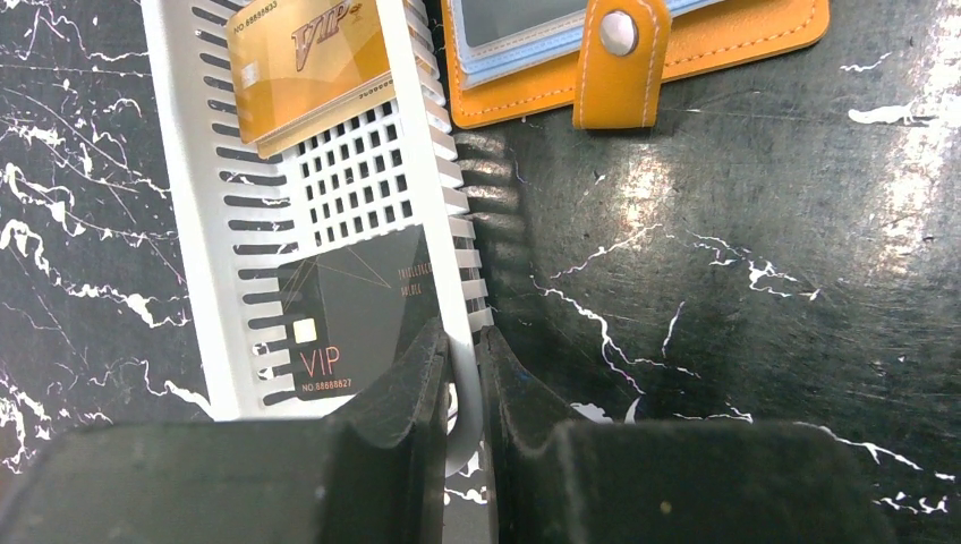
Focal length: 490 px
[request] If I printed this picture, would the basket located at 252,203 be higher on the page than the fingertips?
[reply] Yes
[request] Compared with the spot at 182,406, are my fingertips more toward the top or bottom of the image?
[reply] Top
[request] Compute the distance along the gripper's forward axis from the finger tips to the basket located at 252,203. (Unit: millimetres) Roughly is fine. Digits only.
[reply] 70
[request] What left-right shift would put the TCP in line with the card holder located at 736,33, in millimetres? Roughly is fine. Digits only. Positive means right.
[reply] 70
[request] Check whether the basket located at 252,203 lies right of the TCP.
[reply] No
